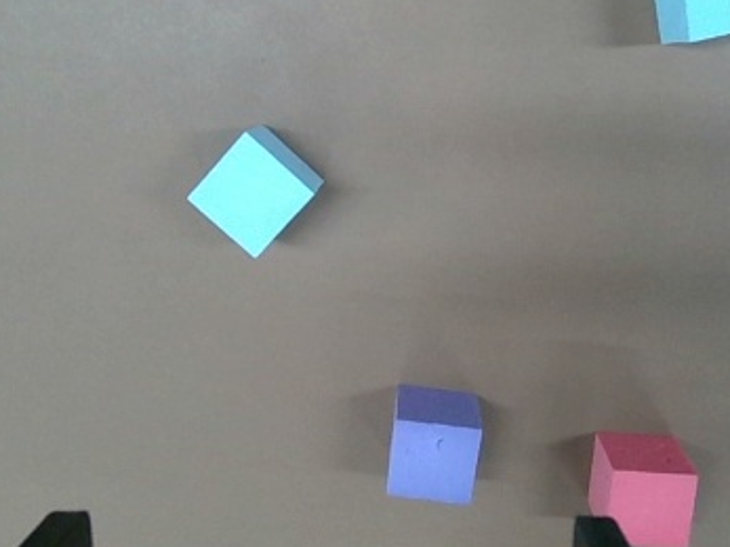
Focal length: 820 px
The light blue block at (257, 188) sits 53 centimeters from the camera.
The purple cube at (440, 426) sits 57 centimeters from the camera.
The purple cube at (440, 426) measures 6 centimeters across.
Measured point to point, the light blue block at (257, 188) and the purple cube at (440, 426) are 21 centimeters apart.
